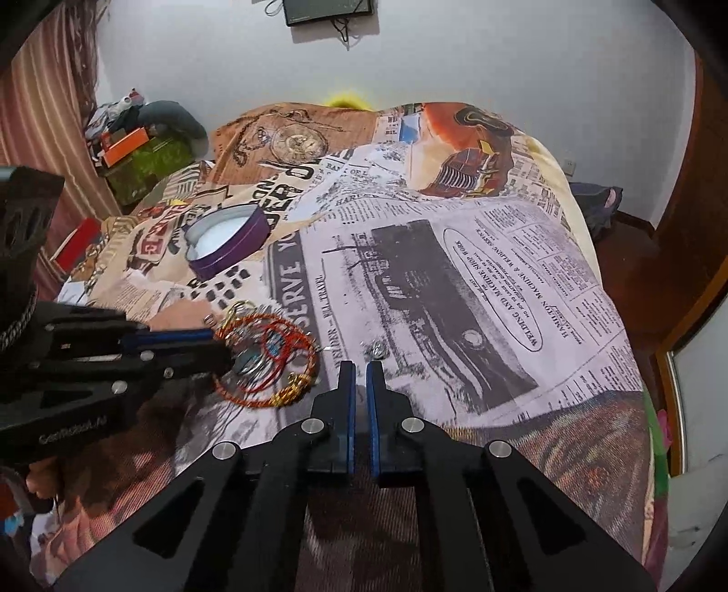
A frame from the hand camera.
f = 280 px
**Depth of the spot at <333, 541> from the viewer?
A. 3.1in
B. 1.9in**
A. 3.1in

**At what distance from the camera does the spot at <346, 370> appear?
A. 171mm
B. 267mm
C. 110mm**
C. 110mm

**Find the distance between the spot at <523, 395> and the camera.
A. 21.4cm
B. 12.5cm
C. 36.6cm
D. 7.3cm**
B. 12.5cm

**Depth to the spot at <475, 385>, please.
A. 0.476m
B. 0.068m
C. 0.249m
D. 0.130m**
D. 0.130m

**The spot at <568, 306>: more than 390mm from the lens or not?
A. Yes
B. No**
B. No

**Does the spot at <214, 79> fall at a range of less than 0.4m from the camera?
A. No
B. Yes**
A. No

